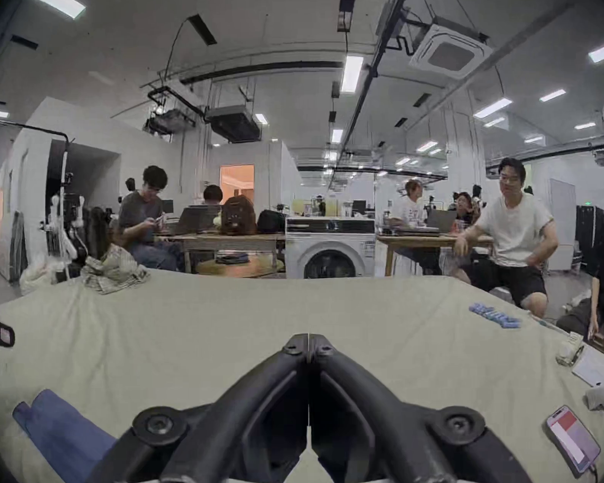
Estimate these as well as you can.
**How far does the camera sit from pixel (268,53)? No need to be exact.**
The camera is 319 cm from pixel (268,53).

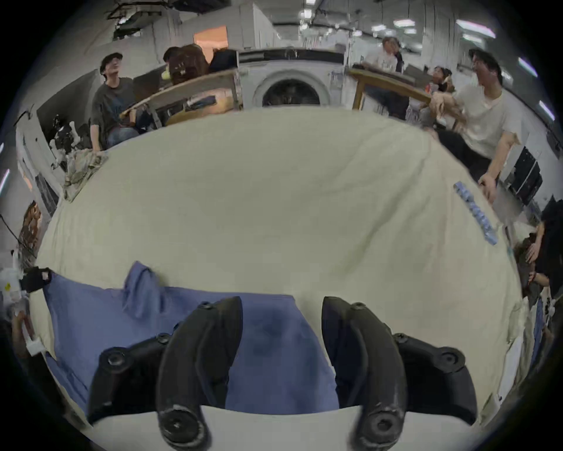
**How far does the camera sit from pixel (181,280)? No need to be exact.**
The camera is 16 cm from pixel (181,280).

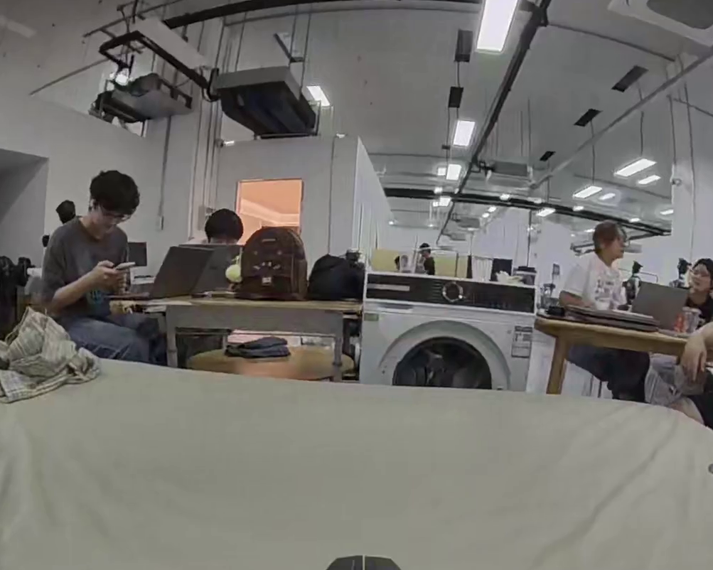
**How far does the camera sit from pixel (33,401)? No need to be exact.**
The camera is 62 cm from pixel (33,401).

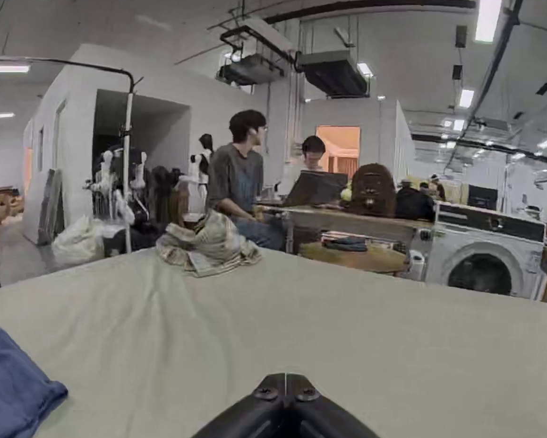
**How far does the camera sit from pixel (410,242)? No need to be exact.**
The camera is 130 cm from pixel (410,242).

